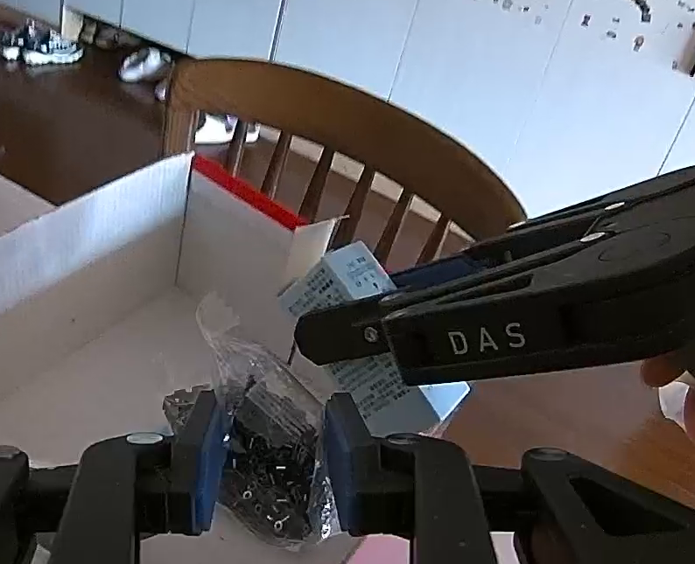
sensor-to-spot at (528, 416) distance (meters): 1.59
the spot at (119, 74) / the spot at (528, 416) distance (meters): 1.90
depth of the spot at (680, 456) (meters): 1.62
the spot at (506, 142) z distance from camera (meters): 1.86
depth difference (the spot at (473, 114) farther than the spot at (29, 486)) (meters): 1.77
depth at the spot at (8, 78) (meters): 2.15
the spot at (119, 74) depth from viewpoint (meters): 2.34
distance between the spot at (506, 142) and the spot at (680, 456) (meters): 1.03
